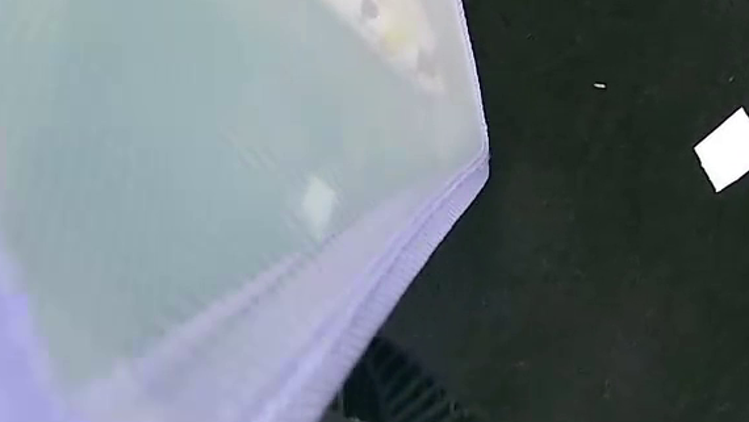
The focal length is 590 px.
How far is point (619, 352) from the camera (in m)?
0.254
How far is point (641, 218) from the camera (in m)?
0.239
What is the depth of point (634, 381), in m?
0.258
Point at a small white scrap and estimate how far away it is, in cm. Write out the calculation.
Position in the image: (733, 149)
Edges: (713, 130), (747, 172)
Apparent size = sqrt((747 - 713)^2 + (172 - 130)^2) = 54 px
Actual size: about 2.2 cm
Distance = focal length * actual size / apparent size = 590 * 2.2 / 54 = 24.0 cm
